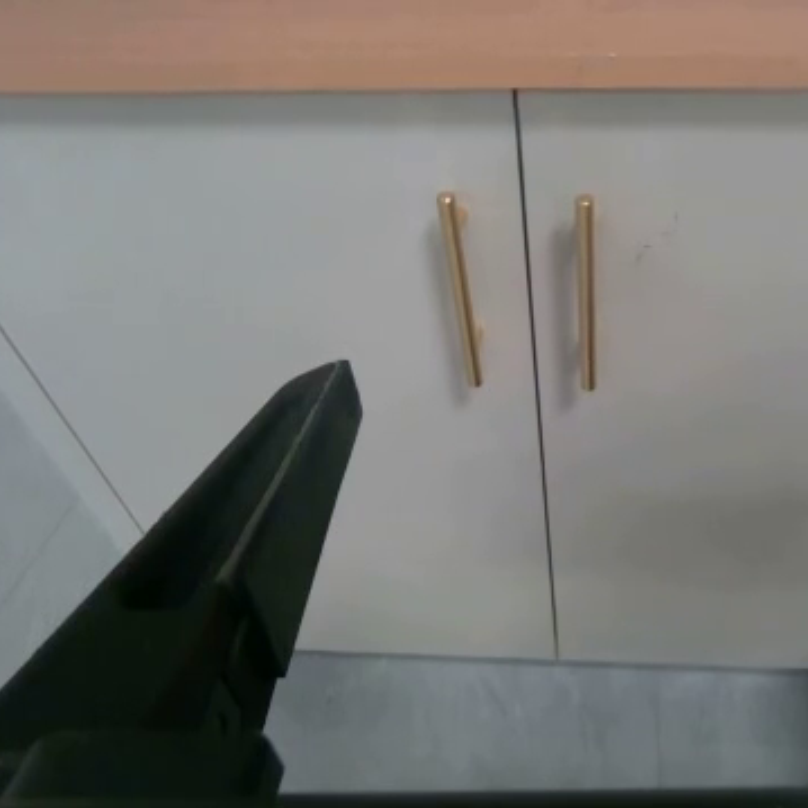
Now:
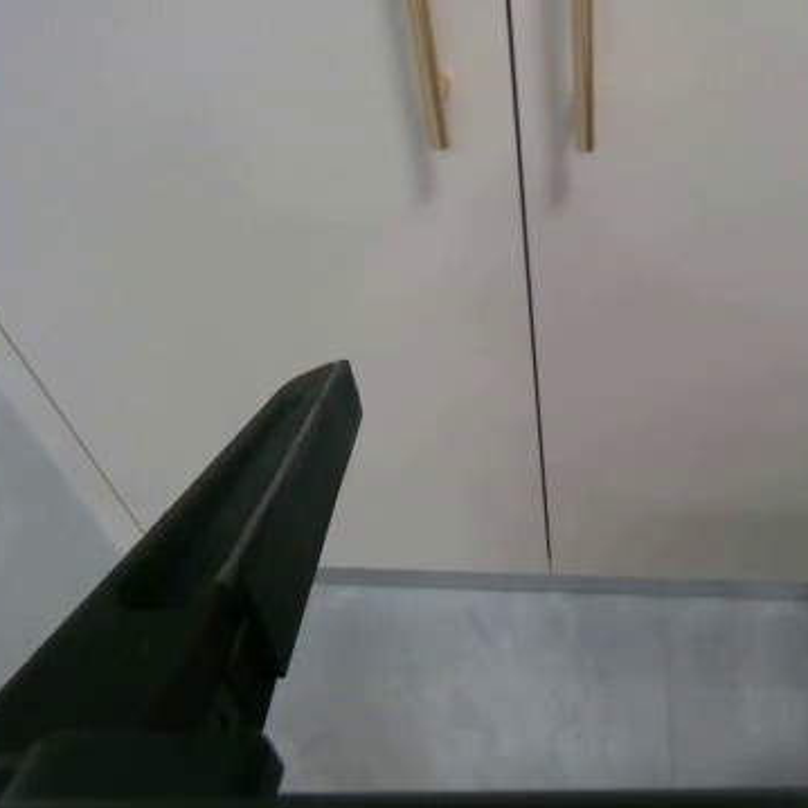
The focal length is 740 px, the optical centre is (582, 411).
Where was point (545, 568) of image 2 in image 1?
[552, 650]
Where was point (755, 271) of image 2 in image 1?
[726, 450]
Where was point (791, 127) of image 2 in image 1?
[752, 359]
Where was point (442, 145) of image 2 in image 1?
[476, 381]
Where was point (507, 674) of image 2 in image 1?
[519, 739]
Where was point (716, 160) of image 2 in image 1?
[693, 380]
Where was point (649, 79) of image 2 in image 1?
[639, 330]
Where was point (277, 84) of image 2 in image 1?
[347, 331]
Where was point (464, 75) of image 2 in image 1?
[494, 327]
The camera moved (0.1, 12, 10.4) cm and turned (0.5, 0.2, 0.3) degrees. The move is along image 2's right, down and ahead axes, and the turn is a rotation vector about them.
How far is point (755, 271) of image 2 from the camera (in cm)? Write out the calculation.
Match in image 1: (726, 450)
Lens distortion: small
Without the rotation = (726, 450) rotated by (-0.5, -0.2, -0.3) degrees = (724, 456)
Disparity in y = 456 − 271 = 185 px
Pixels from centre = 456 − 411 = 45 px
Depth = (focal length × move down − pixels from centre × move ahead) ÷ disparity = (740 × 12 − 45 × 10.4) ÷ 185 = (8880 − 468) ÷ 185 = 8412 ÷ 185 = 45.5 cm
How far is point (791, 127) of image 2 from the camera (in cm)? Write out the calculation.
Match in image 1: (752, 359)
Lens distortion: small
Without the rotation = (752, 359) rotated by (-0.5, -0.2, -0.3) degrees = (749, 365)
Disparity in y = 365 − 127 = 238 px
Pixels from centre = 365 − 411 = -46 px
Depth = (focal length × move down − pixels from centre × move ahead) ÷ disparity = (740 × 12 − (-46) × 10.4) ÷ 238 = (8880 − (-478.4)) ÷ 238 = 9358.4 ÷ 238 = 39.3 cm
